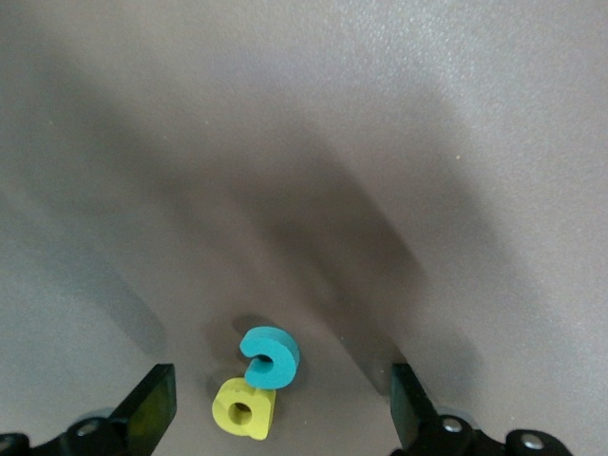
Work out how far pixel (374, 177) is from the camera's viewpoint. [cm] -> Somewhere near 12.0 cm.
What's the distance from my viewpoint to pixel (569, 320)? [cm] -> The depth is 12.7 cm.
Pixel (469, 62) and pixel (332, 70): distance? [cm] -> roughly 4.0 cm
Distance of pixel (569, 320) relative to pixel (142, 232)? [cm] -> Looks like 15.7 cm.
